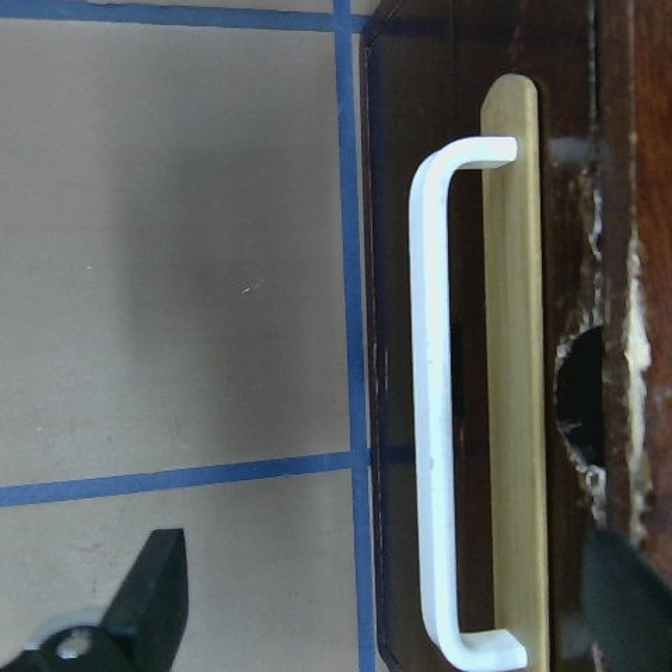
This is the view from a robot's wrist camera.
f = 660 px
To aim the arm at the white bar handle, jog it 3.6 cm right and 7.3 cm down.
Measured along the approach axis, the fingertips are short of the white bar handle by 3.9 cm.
